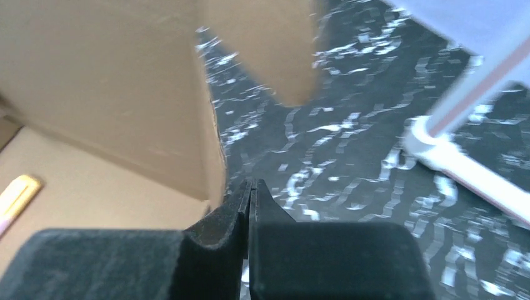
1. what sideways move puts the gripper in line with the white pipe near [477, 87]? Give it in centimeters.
right: 16.0 cm
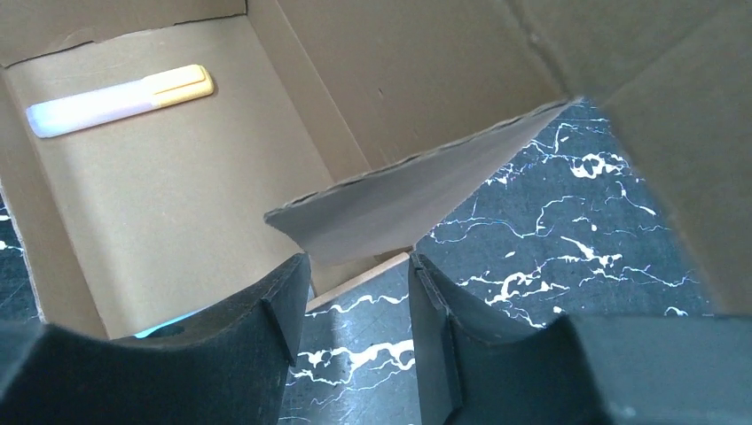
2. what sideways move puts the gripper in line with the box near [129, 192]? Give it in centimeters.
left: 16.3 cm
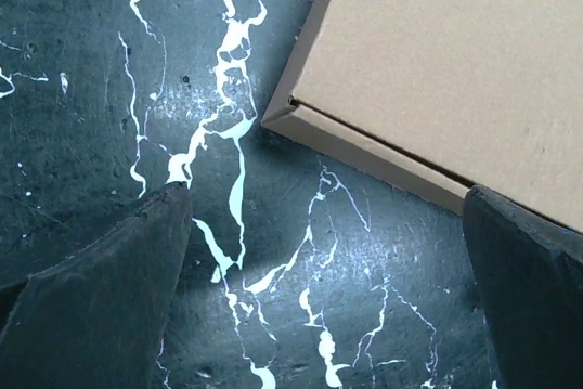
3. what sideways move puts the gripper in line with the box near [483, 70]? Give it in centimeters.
right: 6.7 cm
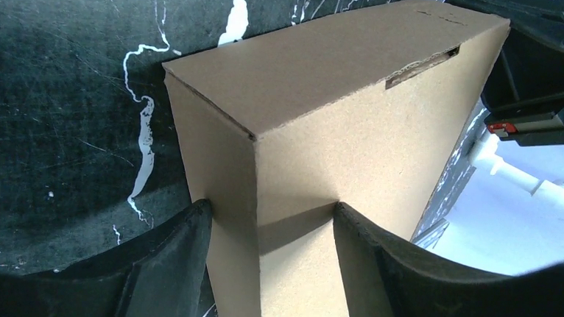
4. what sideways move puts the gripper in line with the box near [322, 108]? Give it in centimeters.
right: 1.7 cm
